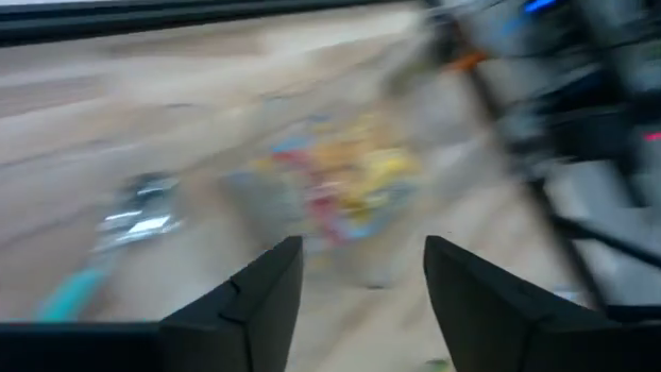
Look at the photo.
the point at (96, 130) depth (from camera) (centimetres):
27.6
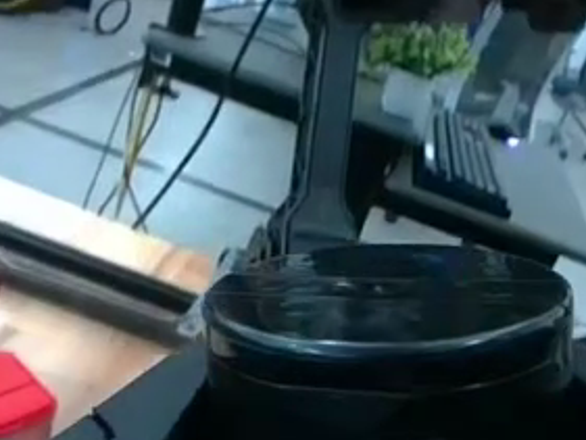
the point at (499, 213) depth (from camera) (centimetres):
103.2
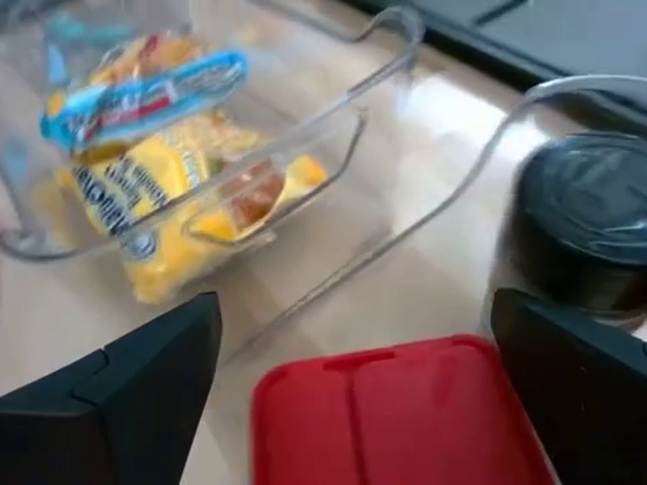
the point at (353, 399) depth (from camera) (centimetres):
10.6
